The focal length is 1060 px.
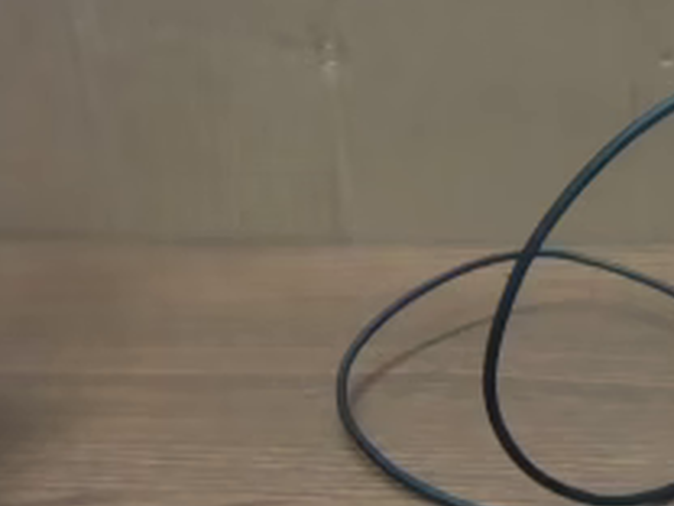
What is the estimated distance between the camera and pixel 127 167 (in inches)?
26.77

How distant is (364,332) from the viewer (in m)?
0.538

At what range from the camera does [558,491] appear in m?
0.400

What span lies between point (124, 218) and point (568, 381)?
1.086 feet

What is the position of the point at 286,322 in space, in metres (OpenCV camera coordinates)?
(-0.024, 0.037, 0.568)

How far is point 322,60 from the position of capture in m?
0.616

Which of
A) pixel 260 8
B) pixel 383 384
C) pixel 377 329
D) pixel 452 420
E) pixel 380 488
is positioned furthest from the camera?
pixel 260 8

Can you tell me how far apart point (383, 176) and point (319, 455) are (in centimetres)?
22.8

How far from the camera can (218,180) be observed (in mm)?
667

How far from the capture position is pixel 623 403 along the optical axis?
45.4cm

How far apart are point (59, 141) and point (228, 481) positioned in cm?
31.4

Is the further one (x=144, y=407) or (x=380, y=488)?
(x=144, y=407)

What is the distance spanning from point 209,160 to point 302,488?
0.283 m

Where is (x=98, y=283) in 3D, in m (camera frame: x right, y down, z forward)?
(-0.133, 0.018, 0.646)

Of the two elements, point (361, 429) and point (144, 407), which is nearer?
point (361, 429)

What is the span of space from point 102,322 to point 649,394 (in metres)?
0.297

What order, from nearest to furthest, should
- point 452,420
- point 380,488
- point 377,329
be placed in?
point 380,488
point 452,420
point 377,329

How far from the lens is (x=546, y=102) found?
0.588m

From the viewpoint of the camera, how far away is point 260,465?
1.478ft

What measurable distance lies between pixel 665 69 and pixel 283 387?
268 mm

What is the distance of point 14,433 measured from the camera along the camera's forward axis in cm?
50.4

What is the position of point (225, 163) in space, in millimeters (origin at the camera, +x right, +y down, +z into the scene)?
(-64, -53, 661)

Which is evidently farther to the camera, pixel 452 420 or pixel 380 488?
pixel 452 420
